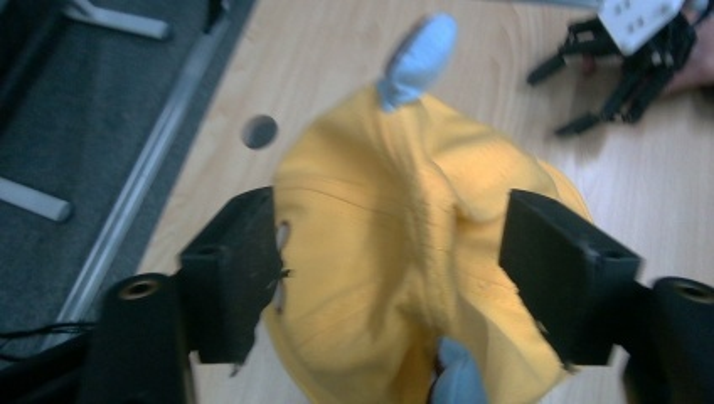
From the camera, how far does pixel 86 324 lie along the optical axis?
1.08 m

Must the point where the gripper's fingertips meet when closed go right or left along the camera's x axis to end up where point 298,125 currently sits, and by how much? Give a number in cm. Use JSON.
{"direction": "left", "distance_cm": 8.4}

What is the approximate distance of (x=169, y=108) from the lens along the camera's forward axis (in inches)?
50.56

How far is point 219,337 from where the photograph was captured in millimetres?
74

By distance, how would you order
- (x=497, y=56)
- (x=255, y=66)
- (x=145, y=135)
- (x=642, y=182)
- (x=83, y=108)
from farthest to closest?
(x=83, y=108) → (x=145, y=135) → (x=255, y=66) → (x=497, y=56) → (x=642, y=182)

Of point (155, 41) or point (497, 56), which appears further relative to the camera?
point (155, 41)

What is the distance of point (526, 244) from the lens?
0.308 ft

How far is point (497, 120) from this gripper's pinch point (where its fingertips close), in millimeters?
362

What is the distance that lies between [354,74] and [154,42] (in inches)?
50.18

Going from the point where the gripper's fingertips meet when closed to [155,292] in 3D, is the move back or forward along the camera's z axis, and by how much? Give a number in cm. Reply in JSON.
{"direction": "back", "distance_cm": 4.7}

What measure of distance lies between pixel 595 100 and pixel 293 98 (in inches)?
14.18

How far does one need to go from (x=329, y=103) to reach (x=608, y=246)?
1.397ft

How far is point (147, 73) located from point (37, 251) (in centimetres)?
71.4

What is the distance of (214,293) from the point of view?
0.07m

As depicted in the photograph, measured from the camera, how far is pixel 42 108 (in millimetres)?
1375

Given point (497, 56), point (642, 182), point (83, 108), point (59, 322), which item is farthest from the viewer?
point (83, 108)

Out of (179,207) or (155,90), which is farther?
(155,90)

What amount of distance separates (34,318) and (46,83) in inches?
35.37

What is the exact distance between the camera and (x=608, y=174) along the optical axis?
1.269 feet

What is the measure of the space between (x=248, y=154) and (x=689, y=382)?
46.1 cm

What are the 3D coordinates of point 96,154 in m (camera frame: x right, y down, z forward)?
(-0.915, -0.170, 1.275)

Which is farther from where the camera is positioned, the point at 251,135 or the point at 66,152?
the point at 66,152

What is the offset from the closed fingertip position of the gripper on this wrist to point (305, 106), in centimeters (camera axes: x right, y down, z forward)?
(-7.6, -13.1, 35.8)

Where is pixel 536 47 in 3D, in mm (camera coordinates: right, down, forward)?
(219, -189, 444)

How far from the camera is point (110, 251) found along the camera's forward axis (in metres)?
1.15

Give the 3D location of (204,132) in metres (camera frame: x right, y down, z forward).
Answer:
(-0.203, -0.094, 0.485)

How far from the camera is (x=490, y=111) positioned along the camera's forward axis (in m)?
0.43
